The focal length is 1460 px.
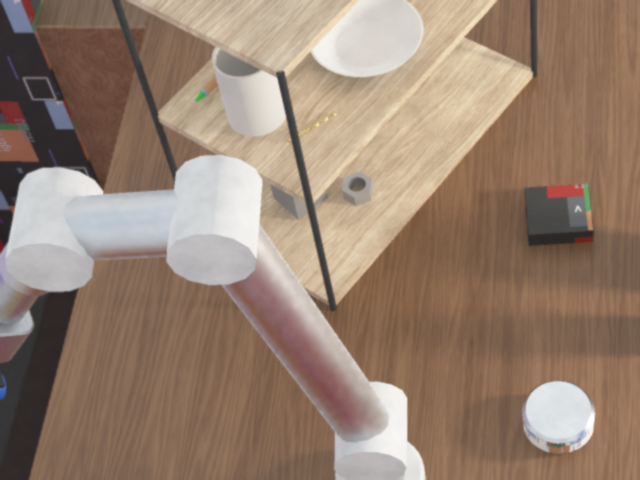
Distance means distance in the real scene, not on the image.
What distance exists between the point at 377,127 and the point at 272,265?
459 millimetres

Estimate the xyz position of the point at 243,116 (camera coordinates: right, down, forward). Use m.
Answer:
(-0.092, -0.148, 1.747)

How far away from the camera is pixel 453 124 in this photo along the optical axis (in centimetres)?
203.4

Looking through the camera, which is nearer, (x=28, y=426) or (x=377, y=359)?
(x=377, y=359)

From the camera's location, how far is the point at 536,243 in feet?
6.262

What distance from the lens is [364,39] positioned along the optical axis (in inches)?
72.41

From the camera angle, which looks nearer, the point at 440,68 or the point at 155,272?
the point at 155,272

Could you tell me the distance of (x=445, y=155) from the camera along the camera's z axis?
2.005m

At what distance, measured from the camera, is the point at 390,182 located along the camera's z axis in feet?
6.528

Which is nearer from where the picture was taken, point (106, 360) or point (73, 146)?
point (106, 360)

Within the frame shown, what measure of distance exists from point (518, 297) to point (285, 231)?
327 millimetres

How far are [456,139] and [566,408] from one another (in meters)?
0.457

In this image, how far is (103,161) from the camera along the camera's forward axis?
294.1cm

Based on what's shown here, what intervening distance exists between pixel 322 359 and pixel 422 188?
1.858 ft

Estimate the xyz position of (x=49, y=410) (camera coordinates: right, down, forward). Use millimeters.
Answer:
(-346, 218, 1863)

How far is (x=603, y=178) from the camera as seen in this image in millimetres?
1962

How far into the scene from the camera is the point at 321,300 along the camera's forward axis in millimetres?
1904

